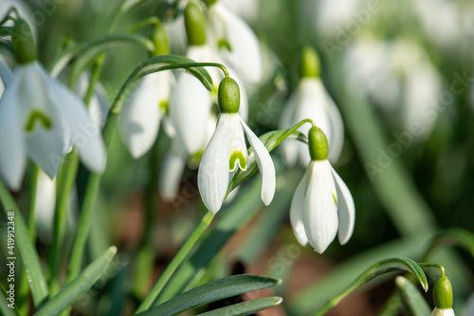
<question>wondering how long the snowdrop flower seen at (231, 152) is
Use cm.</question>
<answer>2.7 centimetres</answer>
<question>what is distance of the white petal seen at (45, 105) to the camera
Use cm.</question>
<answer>18.0 centimetres</answer>
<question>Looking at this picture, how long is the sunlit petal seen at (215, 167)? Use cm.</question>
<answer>2.0 centimetres</answer>
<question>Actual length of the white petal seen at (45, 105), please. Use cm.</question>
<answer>2.3 centimetres</answer>
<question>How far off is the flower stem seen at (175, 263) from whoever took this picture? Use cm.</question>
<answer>20.4 centimetres</answer>
